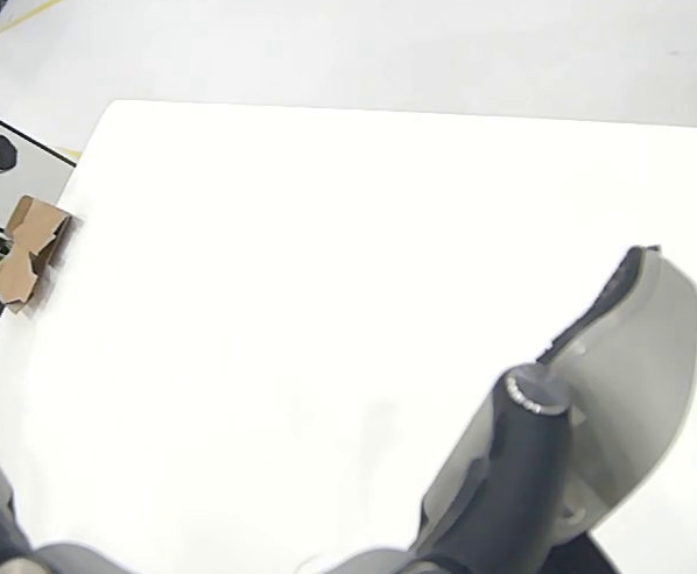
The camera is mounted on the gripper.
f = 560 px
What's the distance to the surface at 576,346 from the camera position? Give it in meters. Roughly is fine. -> roughly 0.08 meters
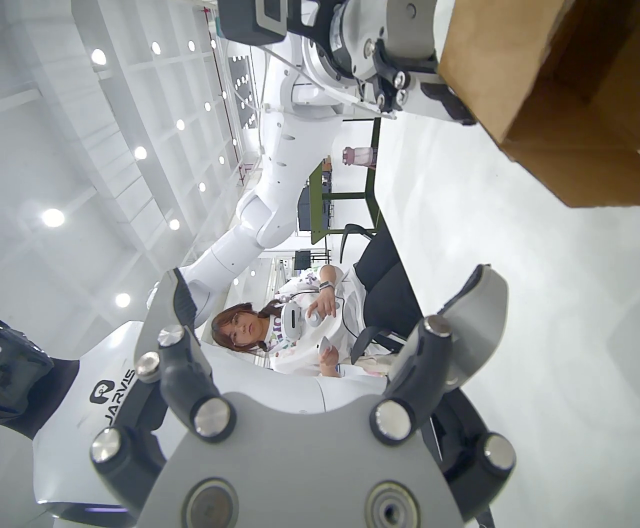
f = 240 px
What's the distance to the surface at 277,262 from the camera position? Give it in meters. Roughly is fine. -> roughly 6.15 meters
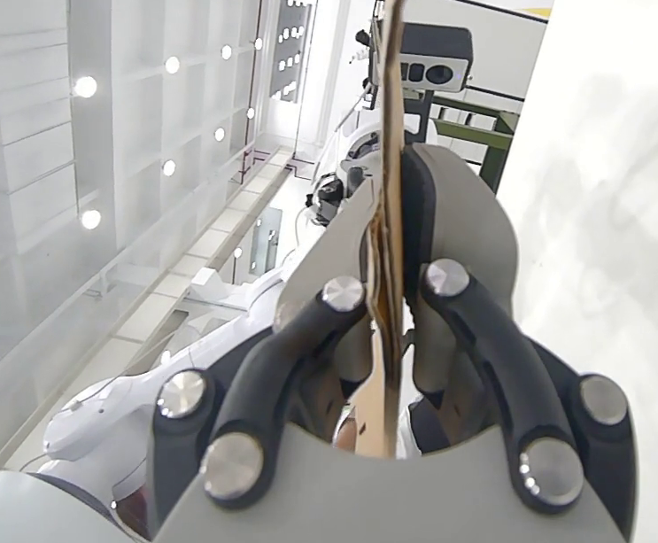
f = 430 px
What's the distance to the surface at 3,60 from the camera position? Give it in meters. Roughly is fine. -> roughly 3.97 meters
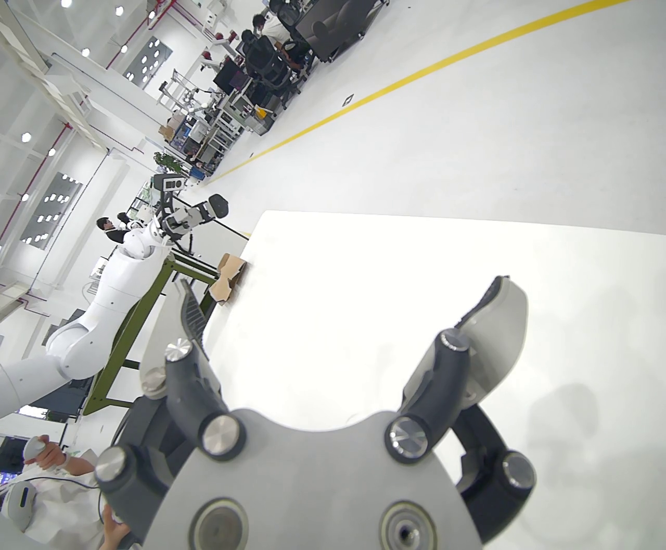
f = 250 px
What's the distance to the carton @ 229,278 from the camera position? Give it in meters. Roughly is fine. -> roughly 0.76 meters
